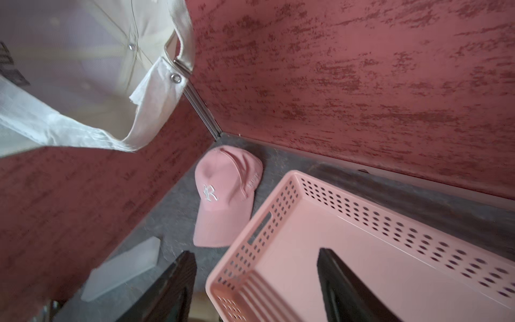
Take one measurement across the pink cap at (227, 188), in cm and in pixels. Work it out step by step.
Real span ≈ 23.1 cm
Opposite edges: (226, 245), (229, 146)
Span in the image = √((229 − 226)² + (245 − 146)²) = 99 px
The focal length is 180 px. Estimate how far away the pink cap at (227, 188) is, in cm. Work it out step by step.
Depth = focal length × real span / span in the image = 180 × 23.1 / 99 = 42.0 cm
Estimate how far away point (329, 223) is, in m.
0.356
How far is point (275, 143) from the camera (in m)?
0.610
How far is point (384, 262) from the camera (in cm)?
28.3
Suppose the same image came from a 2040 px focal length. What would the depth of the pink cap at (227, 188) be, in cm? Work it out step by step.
Depth = focal length × real span / span in the image = 2040 × 23.1 / 99 = 476.0 cm
